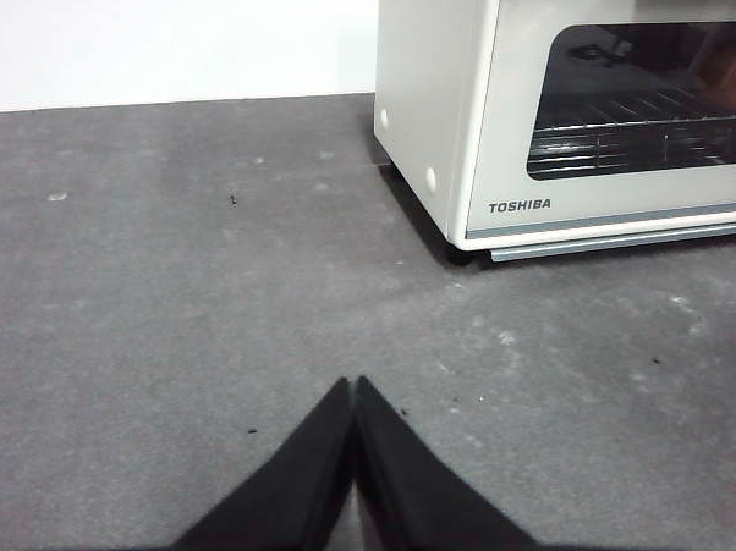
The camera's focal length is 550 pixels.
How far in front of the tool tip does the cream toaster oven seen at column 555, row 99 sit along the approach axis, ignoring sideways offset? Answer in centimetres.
21.7cm
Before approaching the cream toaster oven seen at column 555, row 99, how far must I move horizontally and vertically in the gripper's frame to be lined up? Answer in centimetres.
right: 11.1cm, up: 4.5cm
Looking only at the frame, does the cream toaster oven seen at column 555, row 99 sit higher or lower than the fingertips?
higher
